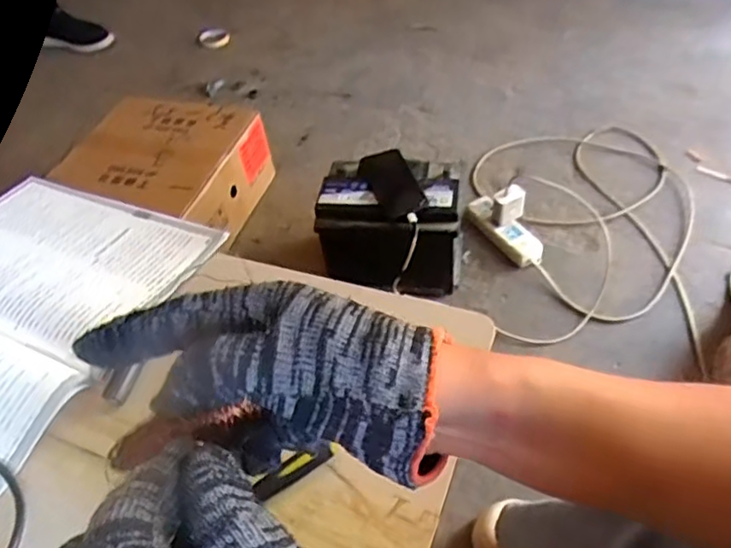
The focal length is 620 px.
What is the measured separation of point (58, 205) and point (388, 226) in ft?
1.561

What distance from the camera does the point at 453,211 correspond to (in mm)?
963

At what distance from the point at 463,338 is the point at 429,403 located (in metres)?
0.297

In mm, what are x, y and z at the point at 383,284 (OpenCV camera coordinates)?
(31, 18, 1041)

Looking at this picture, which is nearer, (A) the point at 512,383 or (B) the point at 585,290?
(A) the point at 512,383

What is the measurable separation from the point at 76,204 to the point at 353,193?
449 millimetres

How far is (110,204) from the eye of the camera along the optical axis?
0.667m

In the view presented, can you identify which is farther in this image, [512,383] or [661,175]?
[661,175]

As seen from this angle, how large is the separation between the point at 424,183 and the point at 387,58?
0.698 meters

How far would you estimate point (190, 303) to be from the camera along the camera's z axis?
26.5 cm

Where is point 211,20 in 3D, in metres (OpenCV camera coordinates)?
(-0.439, -0.723, 1.756)

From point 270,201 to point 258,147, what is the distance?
116 millimetres

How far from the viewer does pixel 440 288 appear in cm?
108.3

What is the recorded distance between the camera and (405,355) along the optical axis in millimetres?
237

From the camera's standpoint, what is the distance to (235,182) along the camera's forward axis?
119.4cm

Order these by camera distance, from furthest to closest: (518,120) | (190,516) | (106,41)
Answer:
(106,41), (518,120), (190,516)

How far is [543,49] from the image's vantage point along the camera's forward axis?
153.2 cm

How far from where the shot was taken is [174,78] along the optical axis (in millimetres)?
1773

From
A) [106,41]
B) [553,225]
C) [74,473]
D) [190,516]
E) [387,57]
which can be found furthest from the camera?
[106,41]

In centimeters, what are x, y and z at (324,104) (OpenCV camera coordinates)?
(-10.1, -41.3, 150.3)

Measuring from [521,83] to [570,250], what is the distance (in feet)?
1.727

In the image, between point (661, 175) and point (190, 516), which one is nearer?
point (190, 516)

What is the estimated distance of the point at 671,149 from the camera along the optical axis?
1237mm
